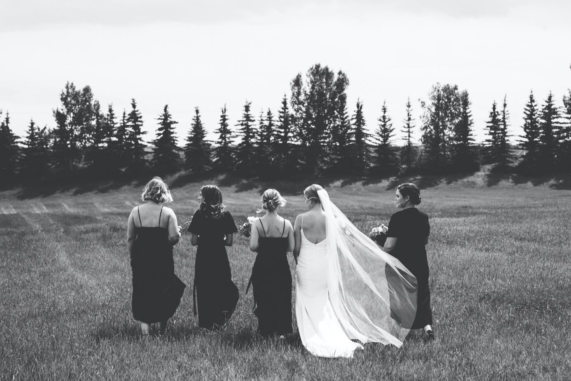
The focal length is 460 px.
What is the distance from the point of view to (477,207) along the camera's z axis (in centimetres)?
3138

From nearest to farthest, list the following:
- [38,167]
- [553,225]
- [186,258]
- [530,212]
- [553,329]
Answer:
[553,329] → [186,258] → [553,225] → [530,212] → [38,167]

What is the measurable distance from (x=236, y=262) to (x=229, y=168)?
181 feet

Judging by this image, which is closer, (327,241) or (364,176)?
(327,241)

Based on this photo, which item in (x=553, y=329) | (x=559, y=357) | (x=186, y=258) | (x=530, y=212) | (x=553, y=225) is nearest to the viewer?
(x=559, y=357)

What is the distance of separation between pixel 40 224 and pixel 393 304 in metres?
22.1

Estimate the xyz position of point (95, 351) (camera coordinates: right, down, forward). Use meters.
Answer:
(-2.40, 2.04, 5.77)

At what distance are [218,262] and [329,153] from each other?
61.7 metres

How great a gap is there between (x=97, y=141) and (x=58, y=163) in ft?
25.0

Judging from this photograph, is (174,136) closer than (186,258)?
No

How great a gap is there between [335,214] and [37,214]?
3083cm

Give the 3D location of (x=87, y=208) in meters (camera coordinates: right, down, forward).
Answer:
(-18.30, 1.67, 42.30)

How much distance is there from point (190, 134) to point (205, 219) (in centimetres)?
6096

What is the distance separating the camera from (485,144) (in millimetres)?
70074

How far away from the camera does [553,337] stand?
21.1 feet

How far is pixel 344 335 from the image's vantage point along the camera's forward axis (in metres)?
6.42

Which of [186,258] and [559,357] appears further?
[186,258]

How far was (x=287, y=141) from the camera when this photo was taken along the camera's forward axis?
221 ft

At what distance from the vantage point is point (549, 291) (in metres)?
8.86

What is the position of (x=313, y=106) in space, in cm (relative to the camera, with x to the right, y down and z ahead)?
(402, -1219, 6758)

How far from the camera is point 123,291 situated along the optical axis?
926 cm

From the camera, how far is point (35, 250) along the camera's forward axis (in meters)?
14.8

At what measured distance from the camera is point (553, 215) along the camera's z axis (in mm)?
21507
